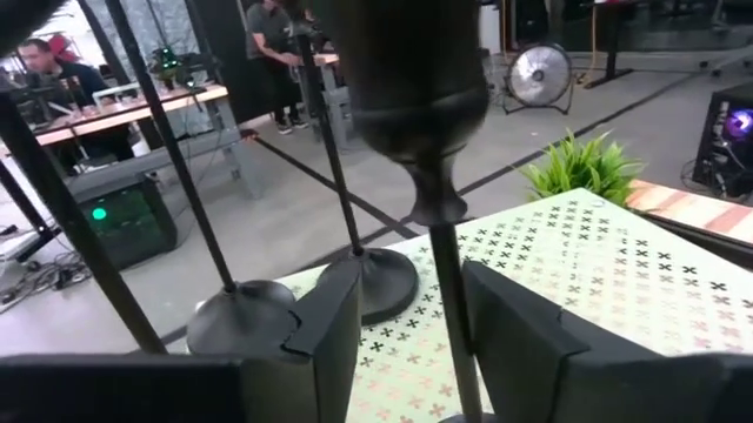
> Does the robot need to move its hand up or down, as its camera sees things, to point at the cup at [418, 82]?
Up
